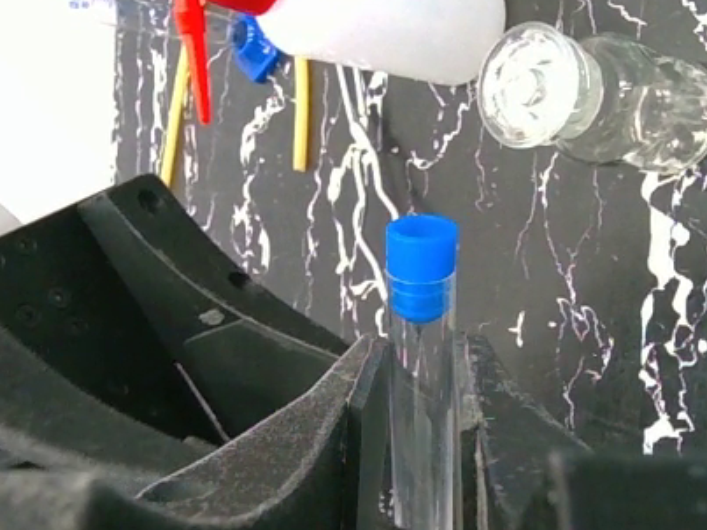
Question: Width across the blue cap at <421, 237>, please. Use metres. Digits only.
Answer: 0.012

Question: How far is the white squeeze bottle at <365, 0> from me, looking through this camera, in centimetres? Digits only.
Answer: 29.8

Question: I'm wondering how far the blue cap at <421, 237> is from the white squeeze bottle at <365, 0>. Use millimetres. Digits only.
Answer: 193

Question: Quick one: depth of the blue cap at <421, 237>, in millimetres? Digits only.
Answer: 134

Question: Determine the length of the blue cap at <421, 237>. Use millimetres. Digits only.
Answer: 20

